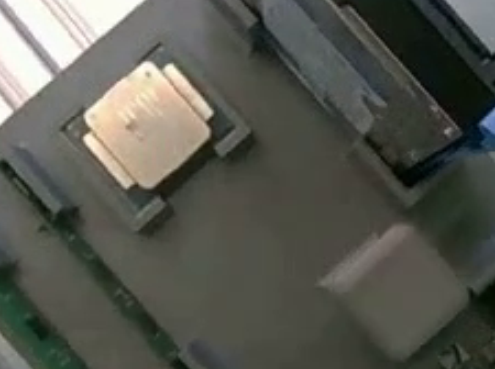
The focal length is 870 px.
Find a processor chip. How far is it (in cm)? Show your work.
Pixel: (150, 117)
Edge pixels: (104, 164), (193, 85)
Span in the image = sqrt((193 - 104)^2 + (164 - 85)^2) = 119 px
Actual span ≈ 4.9 cm
Depth = focal length * actual span / span in the image = 870 * 4.9 / 119 = 35.8 cm
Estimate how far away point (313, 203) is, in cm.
37.2
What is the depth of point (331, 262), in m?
0.372
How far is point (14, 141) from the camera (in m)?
0.370
